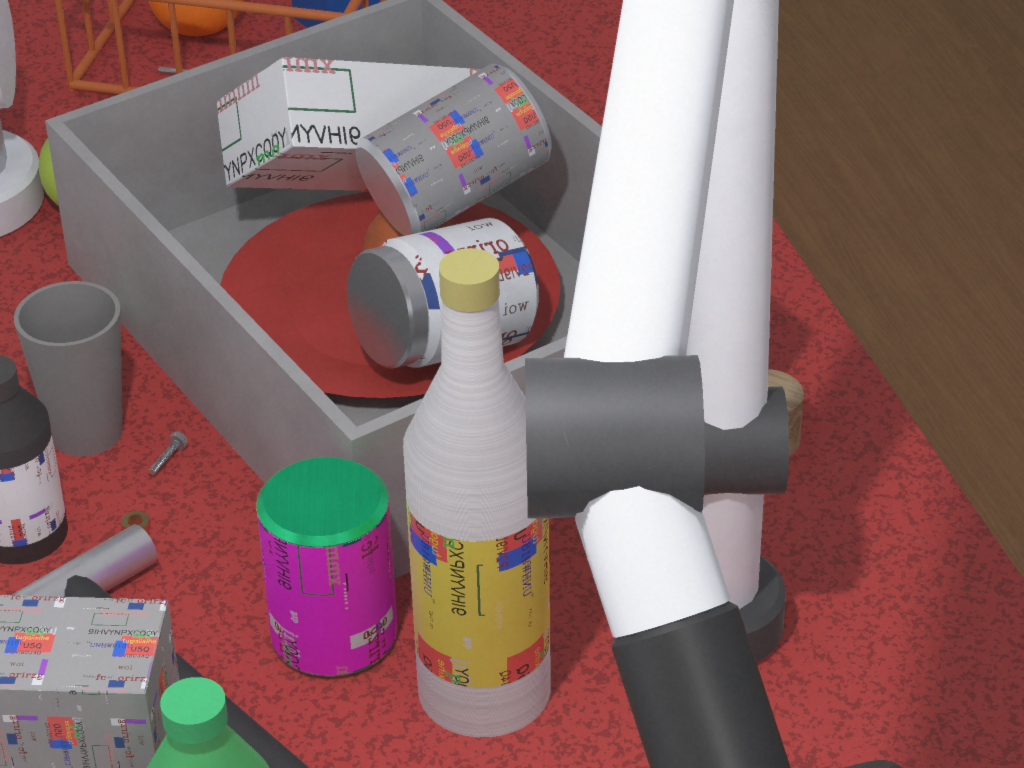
0.1 ft wide hole, the can at <454, 150> pass or not
Reply YES or NO.
NO
Need the can at <454, 150>'s length. Report lengths in feet.
Maybe 0.4 ft.
What's the distance to the bolt at <174, 445> from the camera position? Report lengths in feet.
I'd estimate 5.3 ft.
